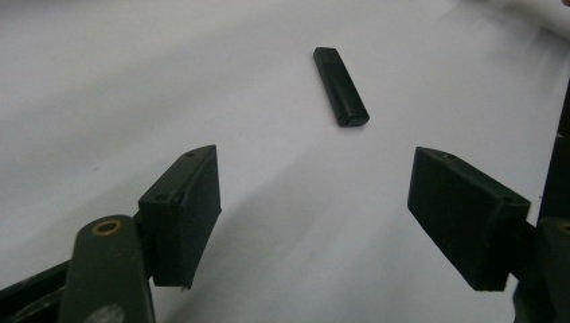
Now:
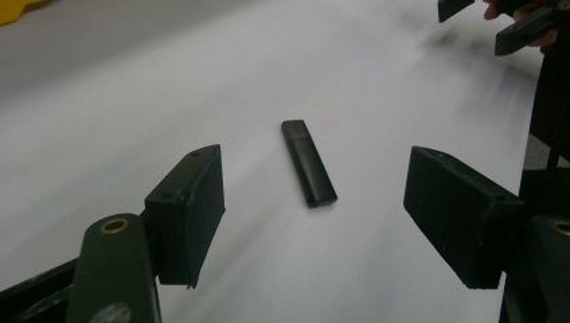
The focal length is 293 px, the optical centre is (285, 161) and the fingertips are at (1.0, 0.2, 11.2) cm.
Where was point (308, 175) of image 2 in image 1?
[340, 94]
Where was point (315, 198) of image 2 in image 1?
[347, 113]
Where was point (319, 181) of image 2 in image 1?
[351, 100]
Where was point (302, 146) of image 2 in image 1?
[334, 70]
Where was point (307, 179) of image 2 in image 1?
[338, 97]
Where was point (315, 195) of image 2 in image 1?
[347, 111]
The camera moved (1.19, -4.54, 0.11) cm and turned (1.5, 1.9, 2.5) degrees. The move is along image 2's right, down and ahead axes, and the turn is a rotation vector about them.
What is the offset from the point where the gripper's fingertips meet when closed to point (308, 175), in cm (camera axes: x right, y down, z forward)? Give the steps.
In image 1: (340, 94)
Lens distortion: small
Corrected for the turn = (340, 94) rotated by (-1.5, -1.9, -2.5) degrees = (327, 100)
Shift in y = 100 - 175 = -75 px
Pixels from centre = 100 - 161 = -61 px
Depth = (focal length * move down - pixels from centre * move ahead) / shift = (293 * (-4.54) - (-61) * 0.11) / (-75) = (-1330.22 - (-6.71)) / (-75) = -1323.51 / (-75) = 17.6 cm
Right of the camera = (x - centre x) * depth / focal length = (308 - 285) * 17.6 / 293 = 1.4 cm
Down from the camera = (y - centre y) * depth / focal length = (175 - 161) * 17.6 / 293 = 0.8 cm
Offset = (right, down, depth) - fingertips = (1.4, 0.8, 17.6) - (1.0, 0.2, 11.2) = (0.4, 0.6, 6.4) cm
Would closing now pinch that exact spot? no
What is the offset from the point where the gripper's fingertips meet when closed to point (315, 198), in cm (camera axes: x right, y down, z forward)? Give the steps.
In image 1: (347, 113)
Lens distortion: small
Corrected for the turn = (347, 113) rotated by (-1.5, -1.9, -2.5) degrees = (335, 119)
Shift in y = 119 - 198 = -79 px
Pixels from centre = 119 - 161 = -42 px
Depth = (focal length * move down - pixels from centre * move ahead) / shift = (293 * (-4.54) - (-42) * 0.11) / (-79) = (-1330.22 - (-4.62)) / (-79) = -1325.6 / (-79) = 16.8 cm
Right of the camera = (x - centre x) * depth / focal length = (315 - 285) * 16.8 / 293 = 1.7 cm
Down from the camera = (y - centre y) * depth / focal length = (198 - 161) * 16.8 / 293 = 2.1 cm
Offset = (right, down, depth) - fingertips = (1.7, 2.1, 16.8) - (1.0, 0.2, 11.2) = (0.7, 1.9, 5.6) cm
Would closing now pinch that exact spot? no
